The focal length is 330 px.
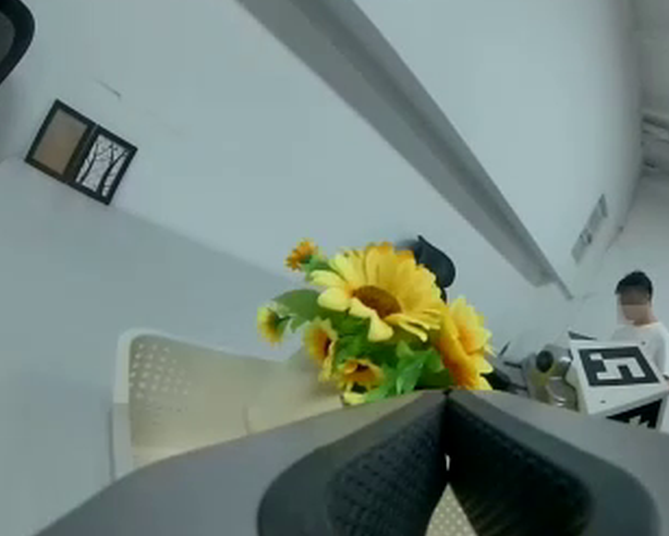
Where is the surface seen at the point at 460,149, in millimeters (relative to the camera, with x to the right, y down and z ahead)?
(442, -436, 1082)

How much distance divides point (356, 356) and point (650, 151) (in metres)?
3.346

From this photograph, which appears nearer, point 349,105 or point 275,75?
point 275,75

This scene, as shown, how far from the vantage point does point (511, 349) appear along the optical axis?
236.8 cm

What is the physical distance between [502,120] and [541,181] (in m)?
0.512

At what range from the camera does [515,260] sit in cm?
181.2

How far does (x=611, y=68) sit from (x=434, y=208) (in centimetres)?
138.6

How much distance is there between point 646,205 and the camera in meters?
2.100

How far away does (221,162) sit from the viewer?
0.865 metres

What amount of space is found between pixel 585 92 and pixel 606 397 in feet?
5.807

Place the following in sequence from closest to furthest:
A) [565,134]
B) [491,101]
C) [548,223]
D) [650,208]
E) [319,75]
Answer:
1. [319,75]
2. [491,101]
3. [565,134]
4. [548,223]
5. [650,208]

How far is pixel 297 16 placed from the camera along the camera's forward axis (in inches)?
29.02

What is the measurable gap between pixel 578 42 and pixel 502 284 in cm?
145.0

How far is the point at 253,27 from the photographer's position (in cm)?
71.7

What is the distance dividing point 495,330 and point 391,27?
6.639 feet

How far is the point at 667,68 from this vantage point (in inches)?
45.51

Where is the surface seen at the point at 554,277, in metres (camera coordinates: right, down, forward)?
(1.637, 0.104, 2.108)

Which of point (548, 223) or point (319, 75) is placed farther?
point (548, 223)

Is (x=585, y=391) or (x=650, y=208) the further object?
(x=650, y=208)

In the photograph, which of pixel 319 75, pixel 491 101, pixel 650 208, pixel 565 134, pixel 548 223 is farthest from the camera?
pixel 650 208

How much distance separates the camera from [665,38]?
970 mm

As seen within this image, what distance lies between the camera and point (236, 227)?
0.971m

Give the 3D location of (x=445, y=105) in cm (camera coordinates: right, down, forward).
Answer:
(31.7, -50.1, 89.2)
